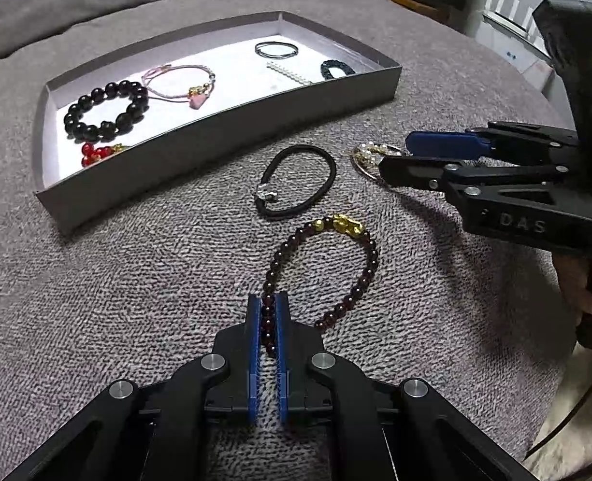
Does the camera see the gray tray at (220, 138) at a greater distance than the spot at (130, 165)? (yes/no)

yes

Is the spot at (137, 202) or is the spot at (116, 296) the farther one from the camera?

the spot at (137, 202)

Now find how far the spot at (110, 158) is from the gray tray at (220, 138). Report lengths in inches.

2.6 in

